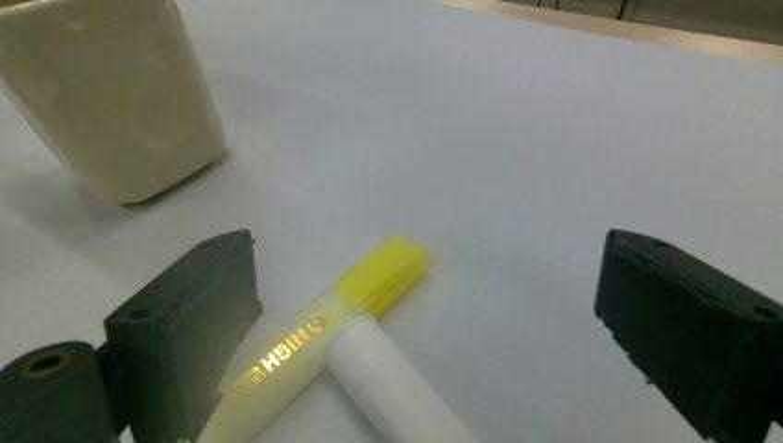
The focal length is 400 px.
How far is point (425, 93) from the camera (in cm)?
30.6
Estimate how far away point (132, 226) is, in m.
0.221
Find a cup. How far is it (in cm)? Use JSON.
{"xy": [109, 102], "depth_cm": 18.9}
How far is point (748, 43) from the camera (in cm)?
38.8
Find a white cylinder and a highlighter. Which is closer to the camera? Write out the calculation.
White cylinder: at (394, 383), depth ≈ 13.3 cm
Highlighter: at (303, 340), depth ≈ 15.4 cm
Depths: 13.3 < 15.4
Closer to the camera: white cylinder
